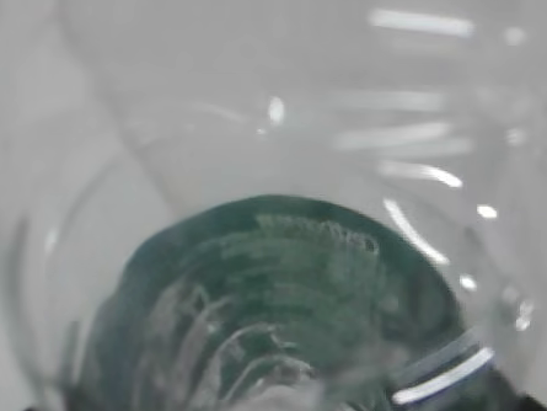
Need depth of the surface at (16, 393) from the camera. Use centimeters. No need to be exact. Format: JSON Answer: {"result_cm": 33}
Depth to the surface at (0, 373), please. Use centimeters. No need to be exact. Format: JSON Answer: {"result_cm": 33}
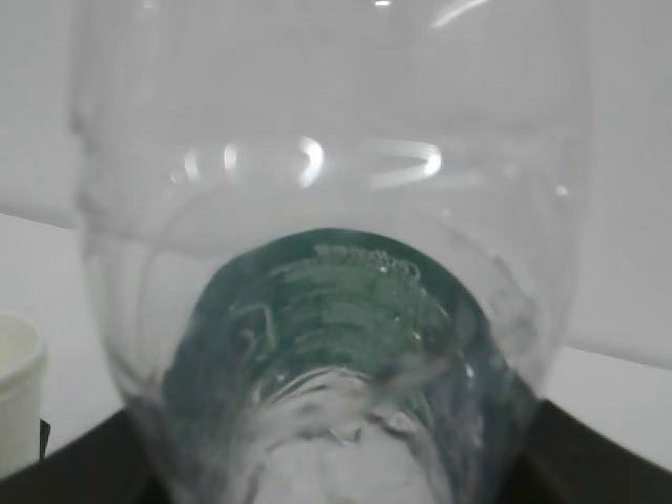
Need depth of the surface at (8, 294) from the camera. Use centimeters. No need to be exact. Format: JSON Answer: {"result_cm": 53}
Depth to the surface at (569, 257), please. Use centimeters. No need to be exact. Format: JSON Answer: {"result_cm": 53}
